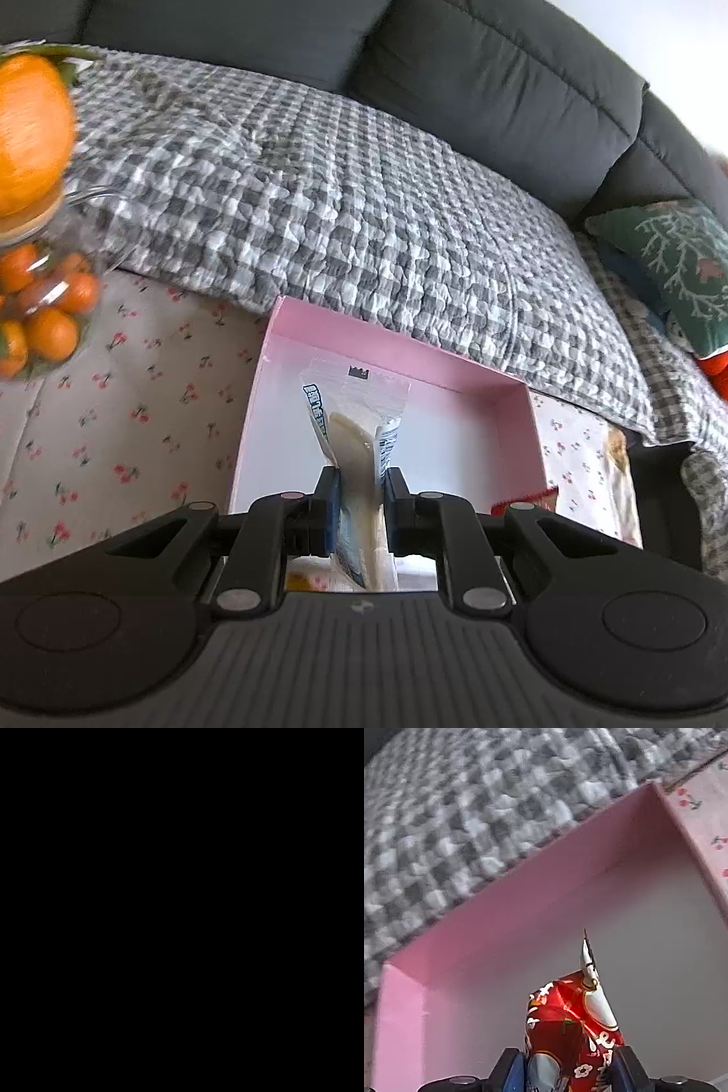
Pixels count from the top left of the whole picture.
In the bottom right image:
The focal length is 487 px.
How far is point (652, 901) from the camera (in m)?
0.296
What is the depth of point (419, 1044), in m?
0.350
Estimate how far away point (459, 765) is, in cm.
42.0
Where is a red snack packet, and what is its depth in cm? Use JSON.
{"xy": [568, 1039], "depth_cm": 12.4}
